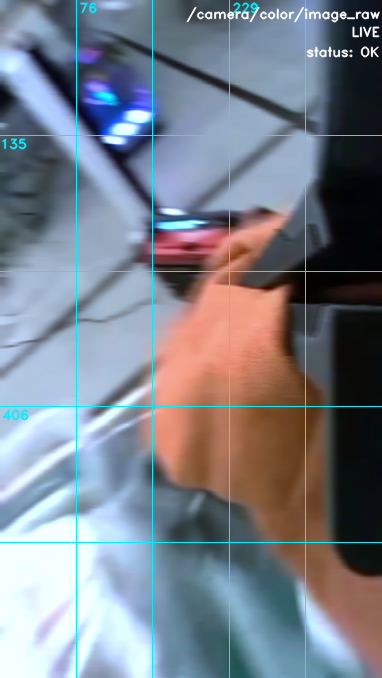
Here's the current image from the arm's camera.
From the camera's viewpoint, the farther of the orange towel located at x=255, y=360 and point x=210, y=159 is point x=210, y=159.
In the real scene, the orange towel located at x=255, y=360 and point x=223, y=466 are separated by 34mm, point to point.
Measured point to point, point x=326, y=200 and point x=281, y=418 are 48mm apart.
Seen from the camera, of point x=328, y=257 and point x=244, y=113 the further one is point x=244, y=113.
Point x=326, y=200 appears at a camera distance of 45mm.
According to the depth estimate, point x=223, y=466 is 92mm from the camera.
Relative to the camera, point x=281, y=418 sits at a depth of 77mm.
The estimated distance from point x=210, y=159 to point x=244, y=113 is 365mm.
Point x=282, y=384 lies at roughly 73mm from the camera.
